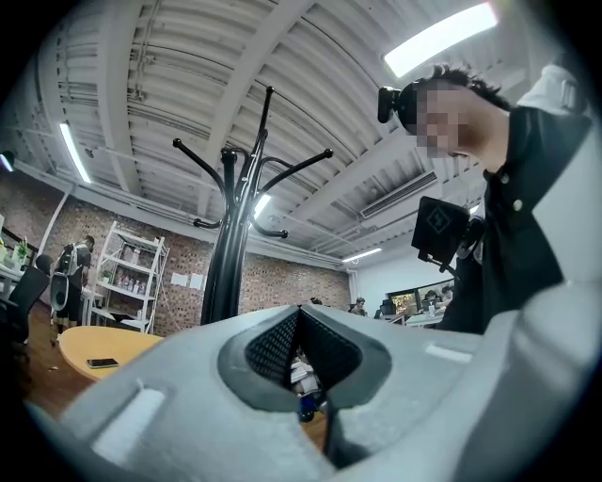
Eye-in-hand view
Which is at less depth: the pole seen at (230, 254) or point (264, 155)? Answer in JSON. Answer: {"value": "pole seen at (230, 254)"}
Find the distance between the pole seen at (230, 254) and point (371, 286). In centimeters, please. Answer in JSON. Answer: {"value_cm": 531.9}
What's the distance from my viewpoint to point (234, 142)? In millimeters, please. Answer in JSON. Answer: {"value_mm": 1601}
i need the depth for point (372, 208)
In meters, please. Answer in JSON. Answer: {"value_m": 2.445}
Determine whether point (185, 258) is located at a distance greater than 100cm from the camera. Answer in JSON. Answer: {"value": true}
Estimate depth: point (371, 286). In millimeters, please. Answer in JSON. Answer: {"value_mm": 4572}
